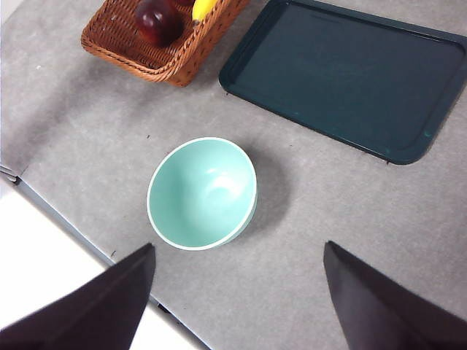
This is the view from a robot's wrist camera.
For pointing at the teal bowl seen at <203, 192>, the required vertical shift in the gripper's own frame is down.
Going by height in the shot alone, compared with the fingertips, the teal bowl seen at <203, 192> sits higher.
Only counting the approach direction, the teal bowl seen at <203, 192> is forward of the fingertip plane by 250 millimeters.
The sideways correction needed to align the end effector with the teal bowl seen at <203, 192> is 43 millimeters left.
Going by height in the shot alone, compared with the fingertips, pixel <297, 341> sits lower.
